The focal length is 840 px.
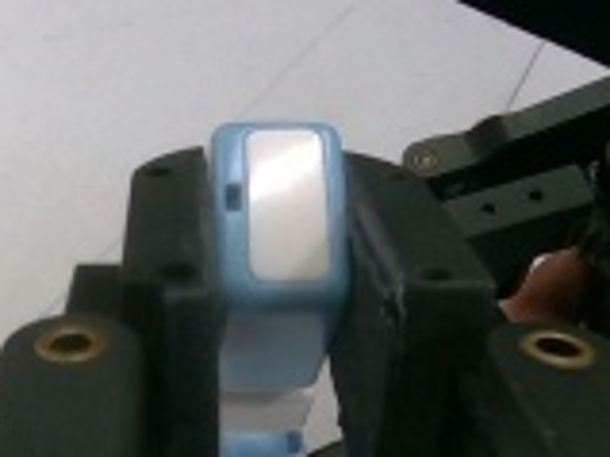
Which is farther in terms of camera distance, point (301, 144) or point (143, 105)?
point (143, 105)

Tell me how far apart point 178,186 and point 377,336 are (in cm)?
3.3

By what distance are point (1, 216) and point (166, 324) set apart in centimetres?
20.0

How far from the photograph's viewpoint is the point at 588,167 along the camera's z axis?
0.616 ft

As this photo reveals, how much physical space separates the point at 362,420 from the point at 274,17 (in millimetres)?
337

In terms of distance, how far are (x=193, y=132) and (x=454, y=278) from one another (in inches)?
9.86

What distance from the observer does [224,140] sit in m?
0.109

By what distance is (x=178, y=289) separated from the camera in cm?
8.2

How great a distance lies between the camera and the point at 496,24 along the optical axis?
0.469m

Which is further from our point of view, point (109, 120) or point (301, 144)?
point (109, 120)

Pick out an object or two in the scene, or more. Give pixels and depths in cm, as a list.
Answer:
- small blue stamp [274, 216]: 10.2 cm

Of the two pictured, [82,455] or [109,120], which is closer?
[82,455]

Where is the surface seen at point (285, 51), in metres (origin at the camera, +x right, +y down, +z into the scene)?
(-0.010, -0.080, 0.389)

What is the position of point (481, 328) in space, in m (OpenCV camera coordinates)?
(0.017, 0.010, 0.086)

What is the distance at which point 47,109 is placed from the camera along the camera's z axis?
30.8cm

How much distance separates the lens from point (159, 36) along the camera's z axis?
0.367 m

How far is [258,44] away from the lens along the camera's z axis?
38.7 centimetres

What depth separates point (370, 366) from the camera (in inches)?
3.60
